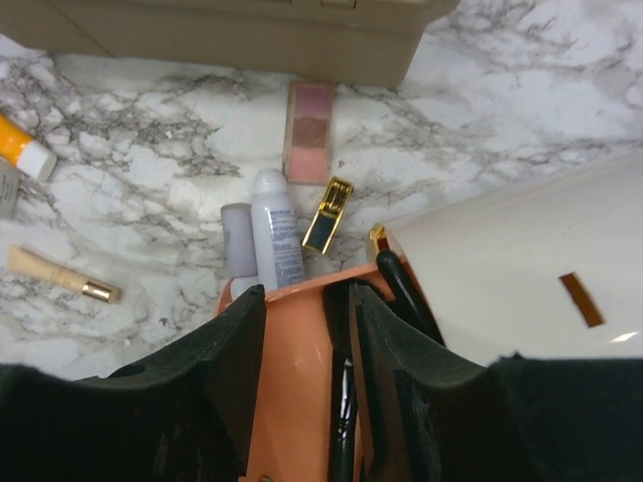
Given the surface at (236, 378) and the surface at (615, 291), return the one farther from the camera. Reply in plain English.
That would be the surface at (615, 291).
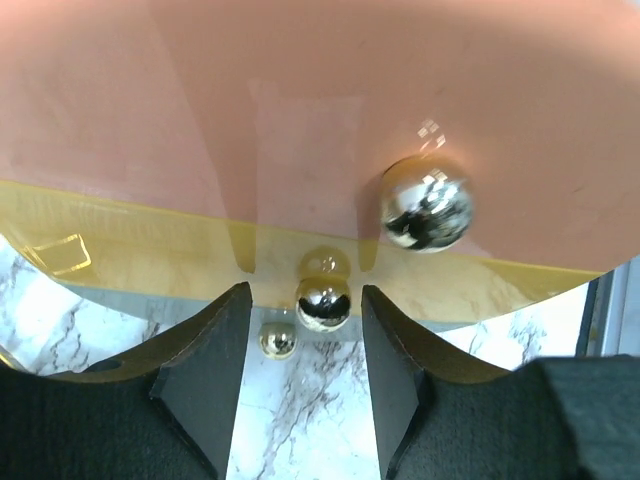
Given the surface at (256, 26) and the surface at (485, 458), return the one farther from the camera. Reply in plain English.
That would be the surface at (256, 26).
